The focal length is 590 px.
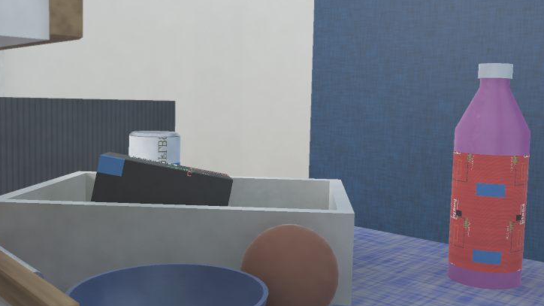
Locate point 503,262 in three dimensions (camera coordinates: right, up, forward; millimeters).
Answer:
(206, -97, 515)

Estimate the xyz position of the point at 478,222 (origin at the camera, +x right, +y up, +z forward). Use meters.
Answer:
(0.184, -0.062, 0.517)

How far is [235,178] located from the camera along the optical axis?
0.657m

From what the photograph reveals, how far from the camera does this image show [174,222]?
0.473 m

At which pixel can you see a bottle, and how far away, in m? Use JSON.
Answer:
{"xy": [489, 186], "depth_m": 0.511}

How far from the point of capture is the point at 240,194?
2.159ft

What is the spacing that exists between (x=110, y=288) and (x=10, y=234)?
0.137 metres

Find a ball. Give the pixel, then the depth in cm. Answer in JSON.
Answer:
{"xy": [293, 273], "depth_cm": 39.5}

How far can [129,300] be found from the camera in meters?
0.403

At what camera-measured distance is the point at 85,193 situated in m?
0.667

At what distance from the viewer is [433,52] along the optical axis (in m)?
1.045

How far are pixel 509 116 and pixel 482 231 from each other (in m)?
0.106

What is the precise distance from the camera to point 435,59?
104.3 centimetres

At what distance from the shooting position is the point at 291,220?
1.533ft
